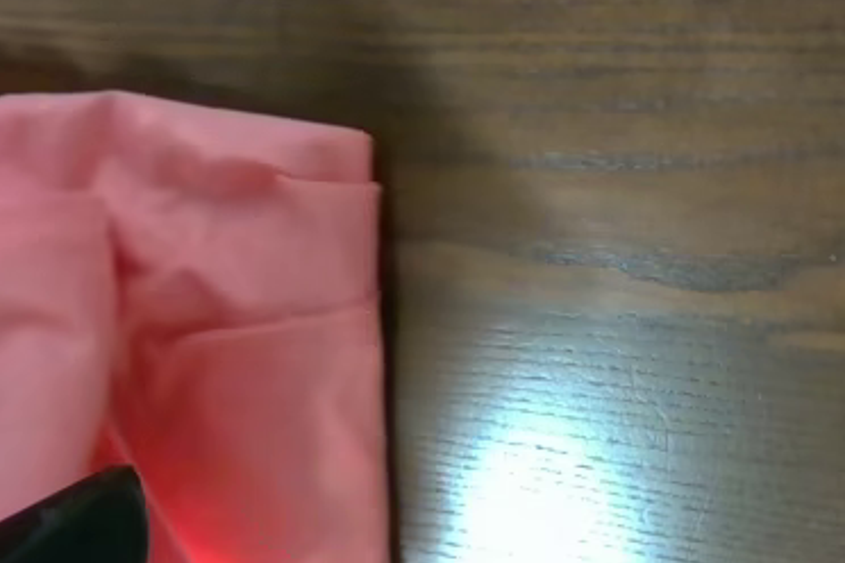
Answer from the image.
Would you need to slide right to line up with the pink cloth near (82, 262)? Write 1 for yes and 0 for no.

0

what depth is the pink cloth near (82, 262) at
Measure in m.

0.230 m

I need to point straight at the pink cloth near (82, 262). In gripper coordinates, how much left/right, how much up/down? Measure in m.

0.132 m left, 0.025 m down

